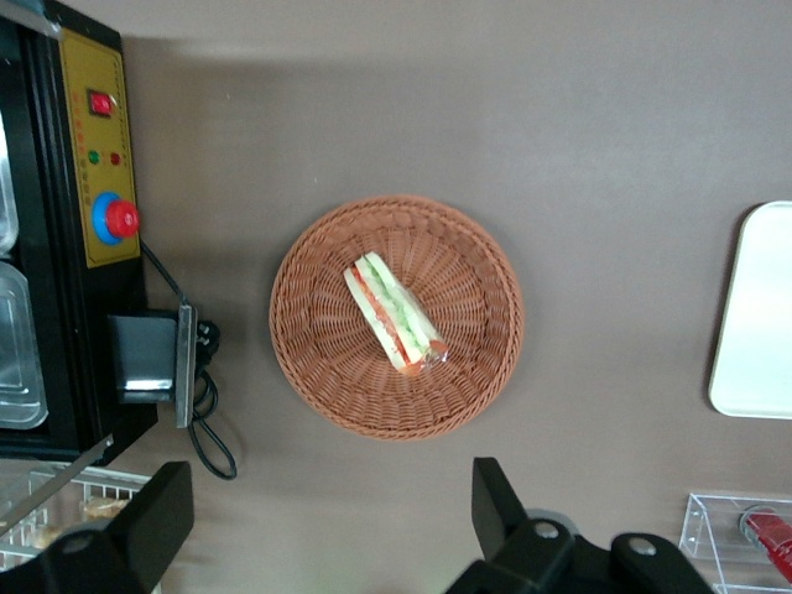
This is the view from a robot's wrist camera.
If you could just squeeze the sandwich through an opening, would the round basket at x=458, y=272 make it through that same opening?
no
Suppose the length of the round basket at x=458, y=272 minus the length of the sandwich came out above zero. Must something have gone wrong?
no
